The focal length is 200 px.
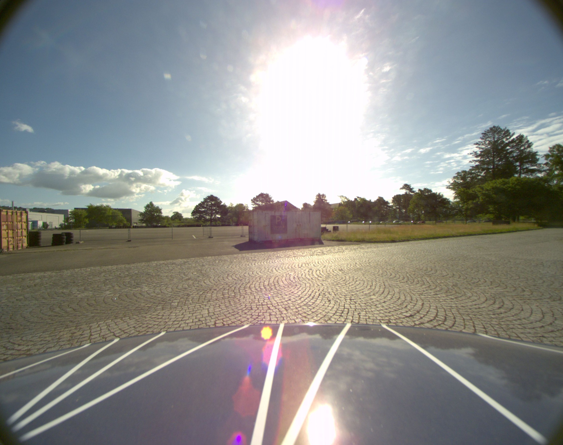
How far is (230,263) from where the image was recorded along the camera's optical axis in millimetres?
8622

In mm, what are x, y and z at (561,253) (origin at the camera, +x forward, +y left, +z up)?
(10311, -14559, -1474)

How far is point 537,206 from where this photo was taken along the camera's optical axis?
135ft

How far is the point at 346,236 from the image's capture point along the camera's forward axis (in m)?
18.6

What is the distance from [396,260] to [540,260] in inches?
228

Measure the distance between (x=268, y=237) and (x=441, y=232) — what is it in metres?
19.1

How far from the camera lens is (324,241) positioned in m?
17.8

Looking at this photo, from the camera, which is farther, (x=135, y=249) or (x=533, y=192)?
(x=533, y=192)

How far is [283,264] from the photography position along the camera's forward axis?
8242mm

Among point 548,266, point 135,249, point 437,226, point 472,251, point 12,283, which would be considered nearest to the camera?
point 12,283

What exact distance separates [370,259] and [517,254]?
24.2 feet

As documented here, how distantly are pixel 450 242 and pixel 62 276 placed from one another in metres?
23.1

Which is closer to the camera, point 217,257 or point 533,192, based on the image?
point 217,257

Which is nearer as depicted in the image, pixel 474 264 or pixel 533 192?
pixel 474 264

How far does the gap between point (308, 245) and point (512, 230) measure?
1328 inches

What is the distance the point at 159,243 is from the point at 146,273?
1137 centimetres

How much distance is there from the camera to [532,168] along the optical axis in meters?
53.7

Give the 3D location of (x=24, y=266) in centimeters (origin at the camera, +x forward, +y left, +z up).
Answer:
(859, 1123, -180)

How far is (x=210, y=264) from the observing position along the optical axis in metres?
8.52

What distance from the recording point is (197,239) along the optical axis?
19.8 metres

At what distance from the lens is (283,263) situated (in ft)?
27.6

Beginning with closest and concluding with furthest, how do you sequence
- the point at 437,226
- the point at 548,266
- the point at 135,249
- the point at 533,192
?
the point at 548,266
the point at 135,249
the point at 437,226
the point at 533,192

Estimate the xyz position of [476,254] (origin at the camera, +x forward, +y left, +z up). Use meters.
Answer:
(9.84, -9.63, -1.48)
